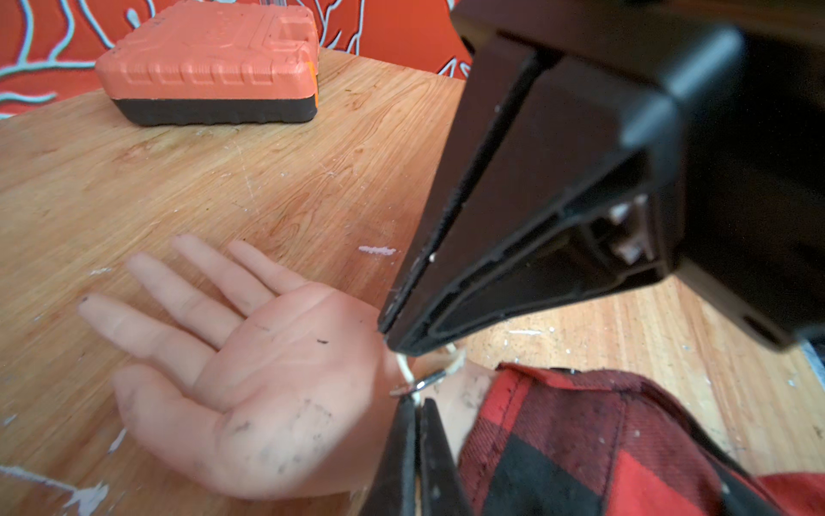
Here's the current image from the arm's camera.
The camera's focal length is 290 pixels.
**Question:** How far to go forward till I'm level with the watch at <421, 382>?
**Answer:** About 0.7 centimetres.

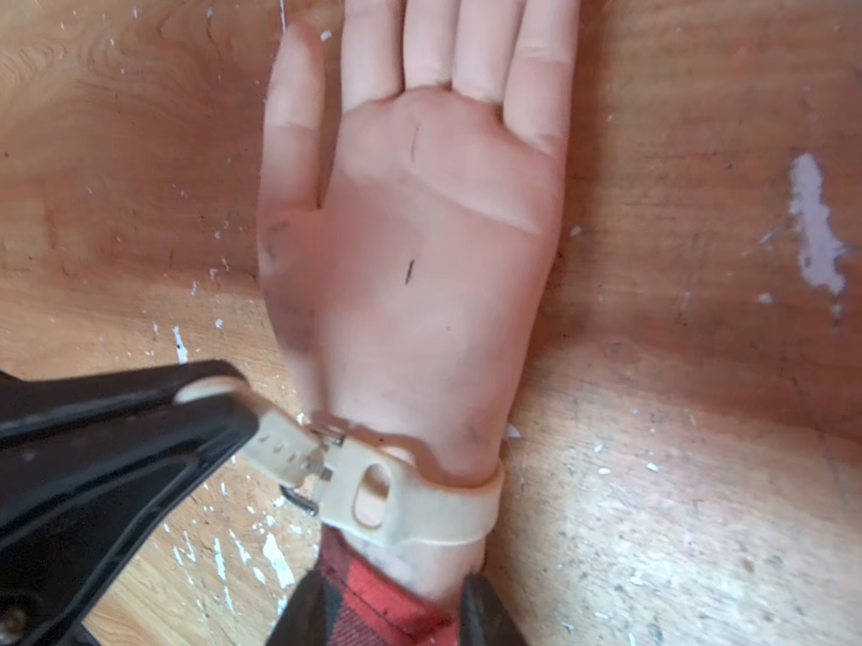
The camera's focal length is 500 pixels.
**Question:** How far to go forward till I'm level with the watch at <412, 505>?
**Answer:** About 2.5 centimetres.

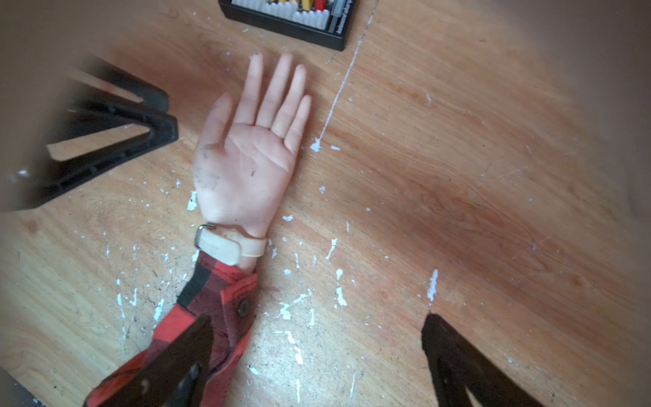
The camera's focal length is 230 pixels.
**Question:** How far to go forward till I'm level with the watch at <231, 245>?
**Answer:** About 8.5 centimetres.

